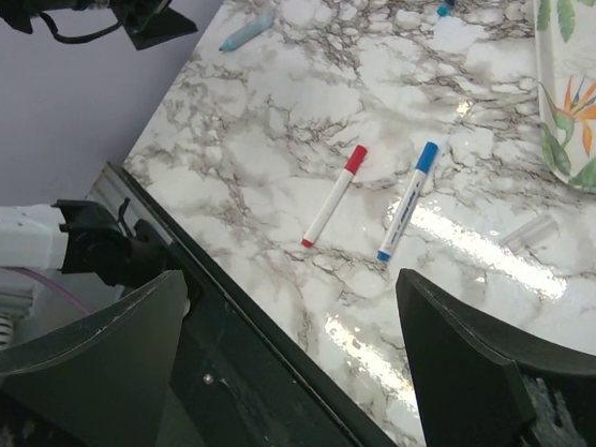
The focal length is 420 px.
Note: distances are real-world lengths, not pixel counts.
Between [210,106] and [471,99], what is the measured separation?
1.290 feet

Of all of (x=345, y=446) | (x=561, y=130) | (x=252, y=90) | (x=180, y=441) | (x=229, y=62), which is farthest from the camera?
(x=229, y=62)

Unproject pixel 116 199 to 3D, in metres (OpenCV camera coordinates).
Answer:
(-0.308, -0.040, 0.718)

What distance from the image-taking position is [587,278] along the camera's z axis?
302 millimetres

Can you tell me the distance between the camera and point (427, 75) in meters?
0.439

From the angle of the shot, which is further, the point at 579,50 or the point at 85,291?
the point at 85,291

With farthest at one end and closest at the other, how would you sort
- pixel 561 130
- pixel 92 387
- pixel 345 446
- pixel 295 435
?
pixel 295 435, pixel 345 446, pixel 561 130, pixel 92 387

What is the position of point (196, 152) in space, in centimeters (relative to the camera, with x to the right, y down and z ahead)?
(-15.1, -10.5, 63.1)

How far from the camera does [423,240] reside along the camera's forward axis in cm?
38.4

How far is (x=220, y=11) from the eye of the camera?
0.722 metres

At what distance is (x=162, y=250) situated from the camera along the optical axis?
1.902ft

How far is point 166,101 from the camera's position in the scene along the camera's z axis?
0.728 m

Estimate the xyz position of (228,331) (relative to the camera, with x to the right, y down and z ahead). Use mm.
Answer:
(-79, 124, 484)

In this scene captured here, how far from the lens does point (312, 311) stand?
0.429 metres

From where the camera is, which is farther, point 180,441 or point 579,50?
point 180,441

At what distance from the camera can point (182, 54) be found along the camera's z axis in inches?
29.94

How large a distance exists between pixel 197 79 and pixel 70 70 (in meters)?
0.197

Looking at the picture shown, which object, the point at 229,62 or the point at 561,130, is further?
the point at 229,62

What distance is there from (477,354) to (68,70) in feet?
2.477

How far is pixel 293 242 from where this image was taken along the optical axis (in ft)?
1.549

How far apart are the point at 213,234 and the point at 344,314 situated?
22.4cm

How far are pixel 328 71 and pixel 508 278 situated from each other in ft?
1.082

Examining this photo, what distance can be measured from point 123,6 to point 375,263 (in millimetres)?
350
